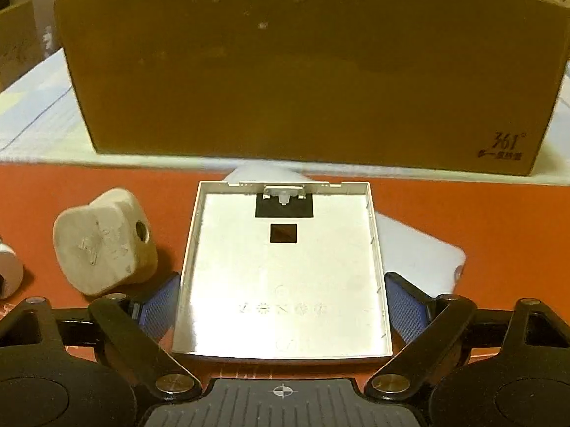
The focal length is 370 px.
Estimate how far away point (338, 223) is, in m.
0.154
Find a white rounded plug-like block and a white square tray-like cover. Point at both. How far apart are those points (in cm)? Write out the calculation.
White rounded plug-like block: at (103, 250), depth ~ 15.4 cm
White square tray-like cover: at (283, 271), depth ~ 14.0 cm
Difference in the image plane ~ 8.3 cm
Depth difference = 15.4 - 14.0 = 1.4 cm
Distance = sqrt(difference in the image plane**2 + depth difference**2) = sqrt(8.3**2 + 1.4**2) = 8.4 cm
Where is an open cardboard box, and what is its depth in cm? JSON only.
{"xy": [312, 65], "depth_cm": 20.0}
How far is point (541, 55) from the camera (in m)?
0.170
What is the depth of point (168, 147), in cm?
25.4
